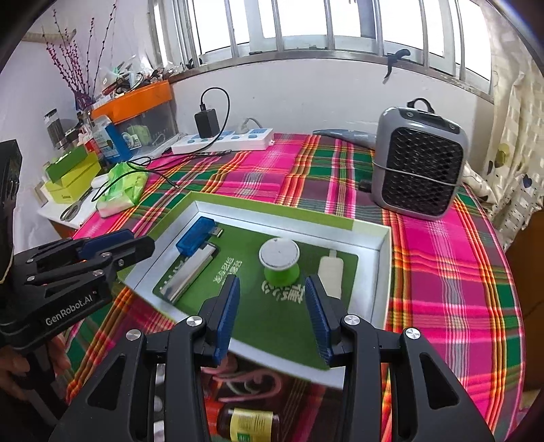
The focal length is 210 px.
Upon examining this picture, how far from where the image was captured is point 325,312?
8.3 cm

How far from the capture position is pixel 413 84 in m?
0.368

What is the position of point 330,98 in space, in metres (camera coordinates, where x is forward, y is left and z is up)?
(0.485, -0.168, 0.360)

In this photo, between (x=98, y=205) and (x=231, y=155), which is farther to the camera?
(x=231, y=155)

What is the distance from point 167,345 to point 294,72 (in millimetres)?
627

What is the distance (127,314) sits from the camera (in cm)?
17.3

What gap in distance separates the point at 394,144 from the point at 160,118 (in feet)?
2.232

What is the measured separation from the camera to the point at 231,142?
419mm

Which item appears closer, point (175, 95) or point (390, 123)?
point (390, 123)

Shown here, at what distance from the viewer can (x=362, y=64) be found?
388mm

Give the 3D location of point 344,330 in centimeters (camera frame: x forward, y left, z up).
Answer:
(7.5, -3.0, -4.2)

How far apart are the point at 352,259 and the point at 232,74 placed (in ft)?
2.002

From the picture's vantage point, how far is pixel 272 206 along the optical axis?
0.220 metres

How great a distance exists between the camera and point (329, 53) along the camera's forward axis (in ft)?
1.294

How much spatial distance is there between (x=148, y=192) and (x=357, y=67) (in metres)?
0.591

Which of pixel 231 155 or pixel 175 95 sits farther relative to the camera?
pixel 175 95

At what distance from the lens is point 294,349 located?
143 mm
